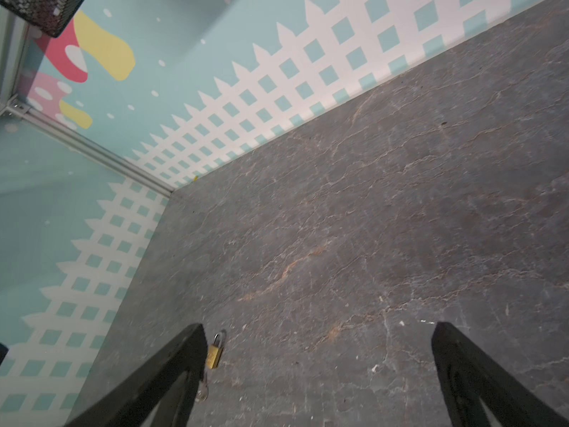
left or right to line up w/ the brass padlock at (216, 349)? Reply in plain English.

It's left for the brass padlock at (216, 349).

For the gripper to line up with the brass padlock at (216, 349), what vertical move in the end effector's frame is needed? Reply in plain English.

Go 24.5 cm down.

What's the distance from my viewpoint to the brass padlock at (216, 349)? Reply in plain English.

It's about 34.7 cm away.

